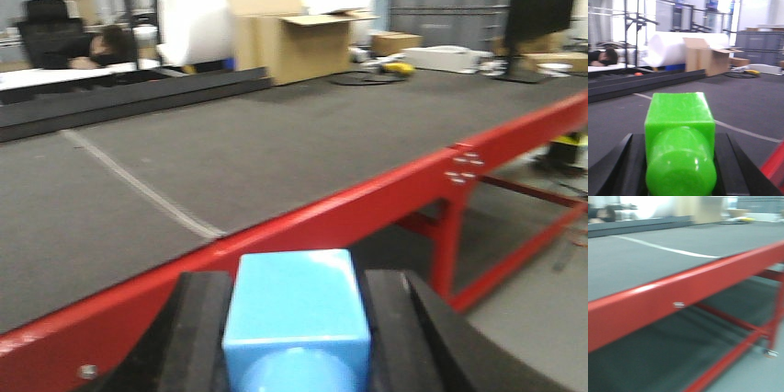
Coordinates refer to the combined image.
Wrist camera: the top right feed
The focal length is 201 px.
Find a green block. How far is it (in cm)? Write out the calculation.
Location: (680, 114)
Edges: (645, 145), (714, 143)
Span in pixels = sqrt((714 - 645)^2 + (145 - 143)^2) = 69 px
Real span: about 3.3 cm
Depth = focal length * real span / span in pixels = 201 * 3.3 / 69 = 9.6 cm
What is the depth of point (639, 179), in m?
0.089
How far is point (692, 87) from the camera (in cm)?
147.4
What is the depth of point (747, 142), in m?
0.716
